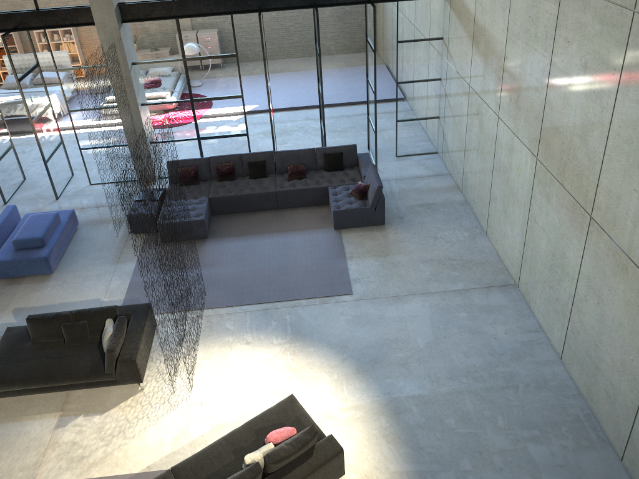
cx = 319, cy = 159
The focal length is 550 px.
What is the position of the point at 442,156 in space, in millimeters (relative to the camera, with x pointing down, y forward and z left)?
(-73, 12098, -2709)

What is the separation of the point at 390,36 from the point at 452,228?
8.42 meters

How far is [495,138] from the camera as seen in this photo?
8817mm

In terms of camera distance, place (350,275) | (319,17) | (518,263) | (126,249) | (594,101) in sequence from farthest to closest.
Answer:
(319,17)
(126,249)
(350,275)
(518,263)
(594,101)

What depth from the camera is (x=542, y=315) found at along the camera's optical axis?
7633 millimetres

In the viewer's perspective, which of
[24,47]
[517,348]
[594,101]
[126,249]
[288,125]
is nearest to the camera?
[594,101]

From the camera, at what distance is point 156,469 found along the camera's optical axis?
6206 millimetres

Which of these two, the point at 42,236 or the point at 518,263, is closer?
the point at 518,263

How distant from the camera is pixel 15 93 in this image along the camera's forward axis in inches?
617

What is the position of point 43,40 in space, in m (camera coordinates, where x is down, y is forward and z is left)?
(-3.91, 17.91, 9.03)

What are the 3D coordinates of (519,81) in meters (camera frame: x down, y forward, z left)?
(-1.10, 7.69, -2.81)

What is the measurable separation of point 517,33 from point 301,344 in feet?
17.4

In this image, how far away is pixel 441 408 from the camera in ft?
21.9

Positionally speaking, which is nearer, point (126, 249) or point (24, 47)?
point (126, 249)

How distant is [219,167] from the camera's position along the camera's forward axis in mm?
10934

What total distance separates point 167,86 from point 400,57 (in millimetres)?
4840

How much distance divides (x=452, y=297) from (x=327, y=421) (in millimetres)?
2793

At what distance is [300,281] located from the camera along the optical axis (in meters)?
8.86

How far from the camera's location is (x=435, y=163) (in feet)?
39.5

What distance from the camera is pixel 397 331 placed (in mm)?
7807

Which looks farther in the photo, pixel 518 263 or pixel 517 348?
pixel 518 263

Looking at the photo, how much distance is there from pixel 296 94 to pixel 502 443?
11324 mm

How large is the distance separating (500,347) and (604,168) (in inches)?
119
